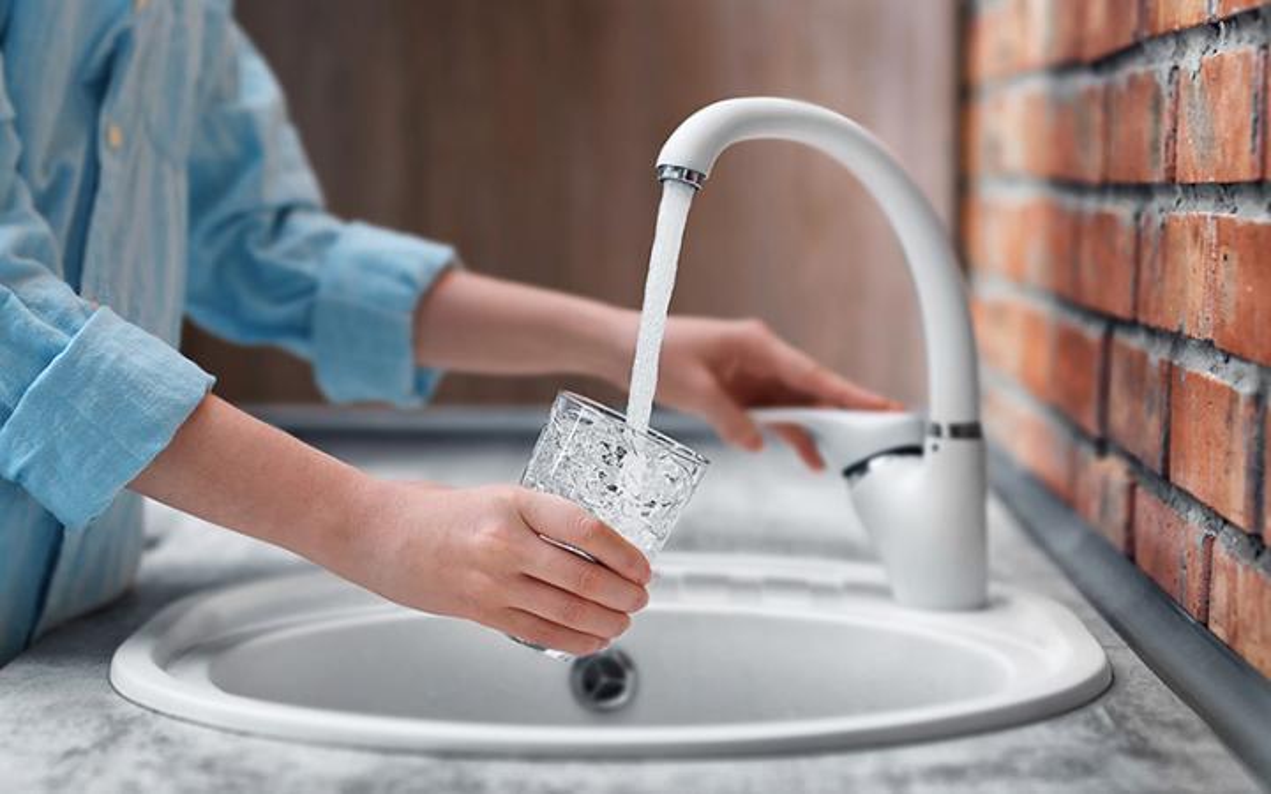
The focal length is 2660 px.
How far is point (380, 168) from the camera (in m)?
2.162
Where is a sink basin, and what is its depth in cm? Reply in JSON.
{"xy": [634, 696], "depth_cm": 155.5}
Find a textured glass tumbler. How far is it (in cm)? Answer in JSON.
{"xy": [611, 473], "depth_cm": 124.9}
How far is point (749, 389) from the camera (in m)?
1.646
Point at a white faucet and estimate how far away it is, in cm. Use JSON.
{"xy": [883, 447], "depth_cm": 149.9}
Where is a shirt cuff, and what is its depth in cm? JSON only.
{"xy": [375, 316], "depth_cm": 166.2}
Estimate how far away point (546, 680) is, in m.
1.555
